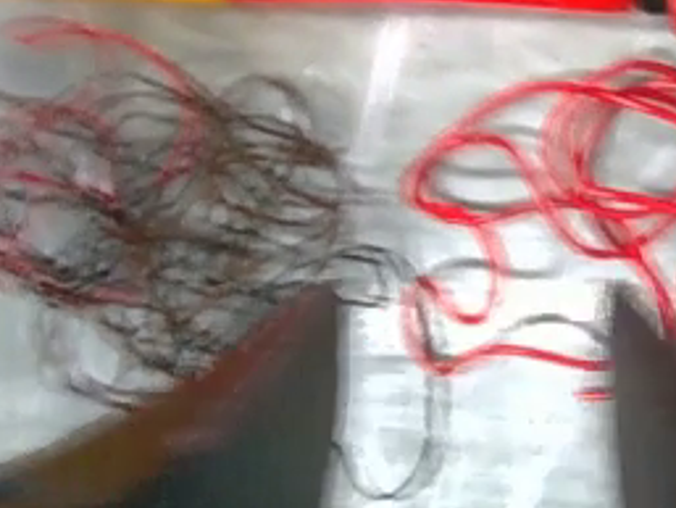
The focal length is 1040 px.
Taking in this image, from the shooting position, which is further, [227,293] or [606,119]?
[227,293]

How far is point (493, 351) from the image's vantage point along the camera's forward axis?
0.310 metres

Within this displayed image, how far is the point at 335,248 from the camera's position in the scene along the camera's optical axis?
33.0 centimetres

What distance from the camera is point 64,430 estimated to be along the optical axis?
0.401 meters

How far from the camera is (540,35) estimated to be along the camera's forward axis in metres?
0.284

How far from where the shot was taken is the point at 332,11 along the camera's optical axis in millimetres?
315

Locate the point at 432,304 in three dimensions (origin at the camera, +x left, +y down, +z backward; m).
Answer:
(-0.029, 0.015, -0.316)

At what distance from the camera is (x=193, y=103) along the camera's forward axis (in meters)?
0.346

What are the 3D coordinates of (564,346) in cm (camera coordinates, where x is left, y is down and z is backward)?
(-6.6, 2.7, -29.8)

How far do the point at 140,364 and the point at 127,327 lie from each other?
0.045 feet

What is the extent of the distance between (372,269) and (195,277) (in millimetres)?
66

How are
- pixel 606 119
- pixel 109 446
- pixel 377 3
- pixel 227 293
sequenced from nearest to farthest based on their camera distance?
pixel 109 446
pixel 606 119
pixel 377 3
pixel 227 293

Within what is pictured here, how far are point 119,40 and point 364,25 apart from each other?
9.2 cm

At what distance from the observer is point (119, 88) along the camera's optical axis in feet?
1.181

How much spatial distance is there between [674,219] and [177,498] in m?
0.223

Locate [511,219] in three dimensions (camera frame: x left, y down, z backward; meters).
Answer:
(-0.051, -0.010, -0.299)

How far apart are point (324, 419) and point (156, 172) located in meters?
0.249

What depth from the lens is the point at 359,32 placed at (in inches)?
12.28

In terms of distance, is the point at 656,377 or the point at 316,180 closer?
the point at 656,377

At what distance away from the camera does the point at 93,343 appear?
386 mm

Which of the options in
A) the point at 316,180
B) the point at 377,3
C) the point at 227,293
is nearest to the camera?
the point at 377,3

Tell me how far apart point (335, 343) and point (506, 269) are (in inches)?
7.22

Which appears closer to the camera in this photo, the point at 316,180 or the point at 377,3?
the point at 377,3
